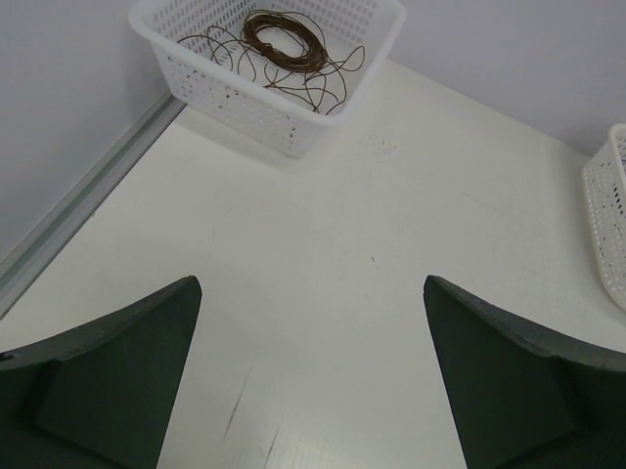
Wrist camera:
depth of the surface at x=97, y=181	42.3 cm
distance from camera to the surface at x=607, y=353	7.8 cm
the surface at x=603, y=123 to the surface at x=272, y=302 straight line	67.4 cm
the surface at x=311, y=49 depth (from camera)	62.6 cm
distance from the surface at x=64, y=225 to the surface at x=607, y=353	44.2 cm
the surface at x=272, y=302/the surface at x=603, y=123 farther from lens	The surface at x=603, y=123
line length the surface at x=311, y=49 to the surface at x=97, y=181	39.8 cm
camera-to-surface at x=64, y=225 distance	38.5 cm
